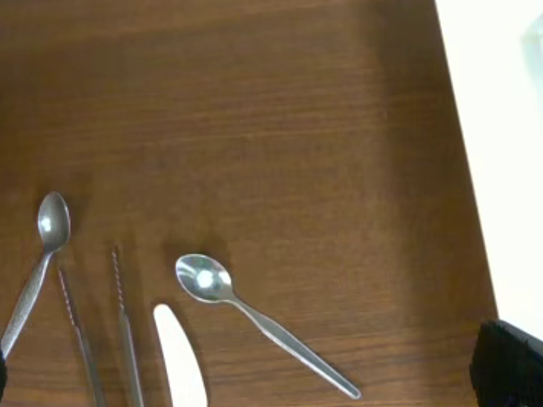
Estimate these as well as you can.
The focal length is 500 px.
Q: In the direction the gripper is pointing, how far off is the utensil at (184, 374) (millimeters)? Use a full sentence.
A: Only counting the approach direction, the utensil at (184, 374) is forward of the fingertip plane by 162 millimeters.
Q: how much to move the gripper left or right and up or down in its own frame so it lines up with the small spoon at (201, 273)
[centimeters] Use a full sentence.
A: To center the small spoon at (201, 273) on the tool axis, the gripper moves 2.8 centimeters to the left and 13.2 centimeters down.
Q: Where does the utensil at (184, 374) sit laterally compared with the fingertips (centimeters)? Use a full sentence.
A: I need to move sideways to line up with the utensil at (184, 374), and the move is 3.8 centimeters to the left.
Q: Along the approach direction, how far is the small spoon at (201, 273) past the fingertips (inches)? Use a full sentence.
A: Depth-wise, along the approach, the small spoon at (201, 273) lies in front of the fingers by 7.8 inches.
